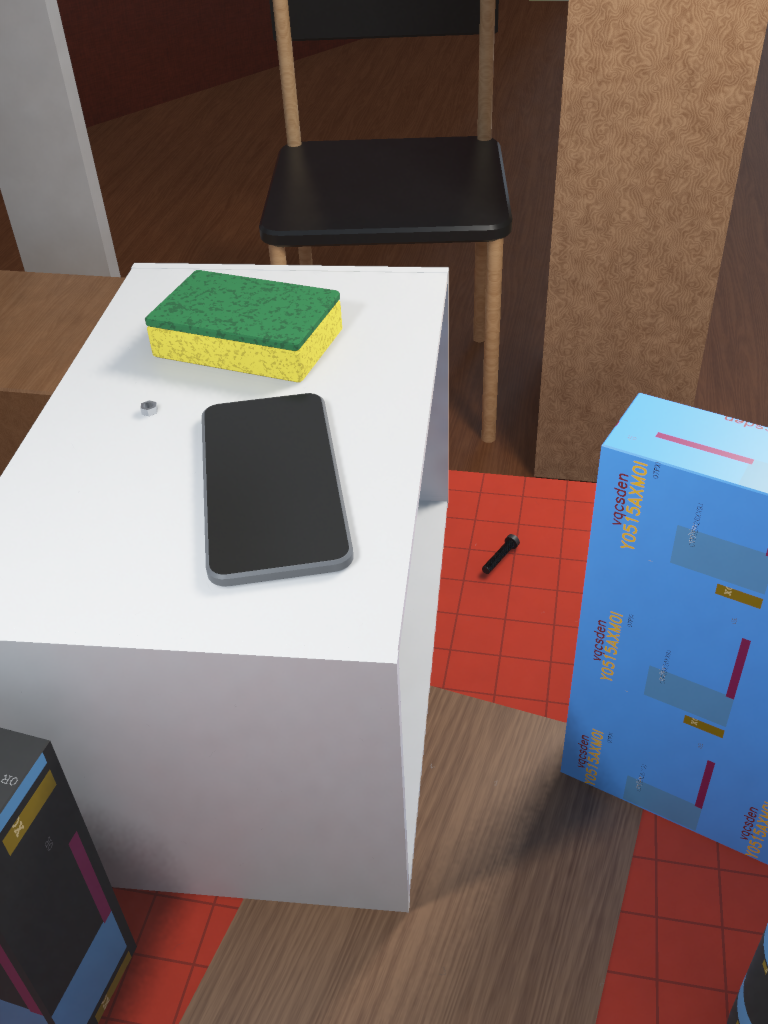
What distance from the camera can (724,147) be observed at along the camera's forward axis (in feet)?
4.789

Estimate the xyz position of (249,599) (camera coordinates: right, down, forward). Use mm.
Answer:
(-68, 44, 507)

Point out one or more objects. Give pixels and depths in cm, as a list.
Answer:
- phone [272,491]: 55.8 cm

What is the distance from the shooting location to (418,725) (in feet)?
2.363

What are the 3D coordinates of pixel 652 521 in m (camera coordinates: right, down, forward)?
(0.139, 0.005, 0.523)

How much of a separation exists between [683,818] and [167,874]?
0.331 meters

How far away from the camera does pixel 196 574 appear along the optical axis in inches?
20.56

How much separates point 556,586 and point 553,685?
0.344 ft

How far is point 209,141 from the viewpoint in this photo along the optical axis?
330.6 centimetres

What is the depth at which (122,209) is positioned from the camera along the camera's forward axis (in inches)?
115.25

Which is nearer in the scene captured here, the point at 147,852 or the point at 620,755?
the point at 147,852

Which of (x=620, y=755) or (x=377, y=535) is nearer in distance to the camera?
(x=377, y=535)

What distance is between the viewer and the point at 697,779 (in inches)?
24.56

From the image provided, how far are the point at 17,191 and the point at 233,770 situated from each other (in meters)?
1.793

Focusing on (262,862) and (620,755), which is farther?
(620,755)

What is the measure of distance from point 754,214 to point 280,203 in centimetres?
152.9

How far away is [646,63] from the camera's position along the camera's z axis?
1407 mm

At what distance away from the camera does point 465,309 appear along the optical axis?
2.412 meters
